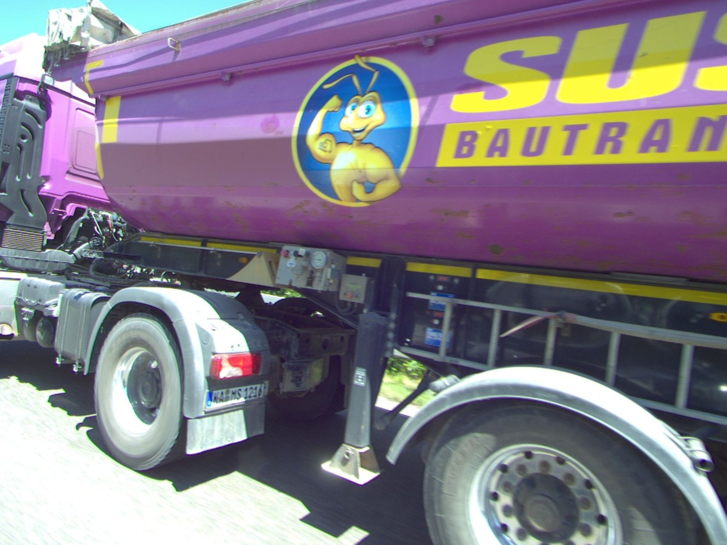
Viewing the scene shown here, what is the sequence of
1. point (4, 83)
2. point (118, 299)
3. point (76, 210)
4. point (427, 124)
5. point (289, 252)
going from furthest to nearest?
point (4, 83) → point (76, 210) → point (118, 299) → point (289, 252) → point (427, 124)

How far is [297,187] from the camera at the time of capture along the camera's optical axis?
2738 mm

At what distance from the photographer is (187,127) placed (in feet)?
10.3

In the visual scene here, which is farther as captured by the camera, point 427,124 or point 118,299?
point 118,299

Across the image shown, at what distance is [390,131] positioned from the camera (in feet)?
7.65

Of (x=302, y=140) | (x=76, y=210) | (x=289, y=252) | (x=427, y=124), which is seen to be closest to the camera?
(x=427, y=124)

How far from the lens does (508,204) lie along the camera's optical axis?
7.06ft

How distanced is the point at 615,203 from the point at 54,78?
4838 mm

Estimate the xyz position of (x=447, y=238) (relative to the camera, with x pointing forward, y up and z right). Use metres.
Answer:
(2.49, 0.18, 0.47)

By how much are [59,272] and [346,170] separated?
350cm

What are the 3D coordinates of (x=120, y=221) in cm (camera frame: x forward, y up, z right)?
(488, 53, -264)

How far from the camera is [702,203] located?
5.77 feet

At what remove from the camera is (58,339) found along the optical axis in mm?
4159

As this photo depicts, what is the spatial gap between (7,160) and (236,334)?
3.61m

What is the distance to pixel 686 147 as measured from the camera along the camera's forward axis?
5.66ft

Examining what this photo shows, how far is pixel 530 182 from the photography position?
2.04m

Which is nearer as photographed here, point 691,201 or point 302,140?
point 691,201

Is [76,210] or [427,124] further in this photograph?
[76,210]

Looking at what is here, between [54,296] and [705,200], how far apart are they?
15.9 feet

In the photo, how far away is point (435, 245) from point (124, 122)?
4.02 meters

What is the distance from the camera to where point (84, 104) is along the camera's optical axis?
178 inches

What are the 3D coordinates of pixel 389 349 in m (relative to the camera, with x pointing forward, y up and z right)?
(3.25, -0.54, 0.19)

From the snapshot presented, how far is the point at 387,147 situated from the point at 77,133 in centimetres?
363
